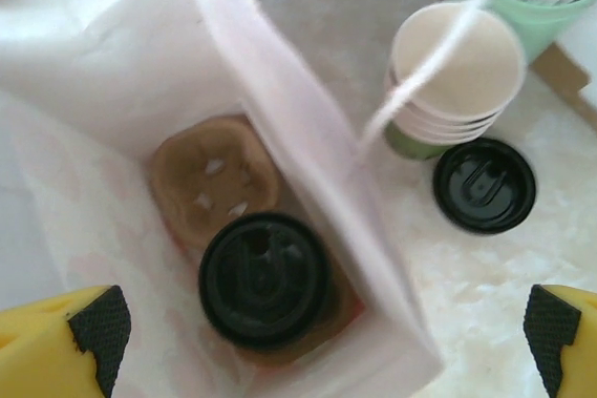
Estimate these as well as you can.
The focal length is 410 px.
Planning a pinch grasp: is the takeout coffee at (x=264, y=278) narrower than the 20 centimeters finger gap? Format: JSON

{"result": true}

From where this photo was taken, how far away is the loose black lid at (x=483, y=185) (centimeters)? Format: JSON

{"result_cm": 38.6}

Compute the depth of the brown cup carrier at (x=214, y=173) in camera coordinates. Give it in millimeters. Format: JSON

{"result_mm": 401}

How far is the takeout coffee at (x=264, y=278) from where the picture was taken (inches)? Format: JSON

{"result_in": 10.2}

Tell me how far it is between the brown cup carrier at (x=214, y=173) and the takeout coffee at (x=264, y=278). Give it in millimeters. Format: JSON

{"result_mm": 167}

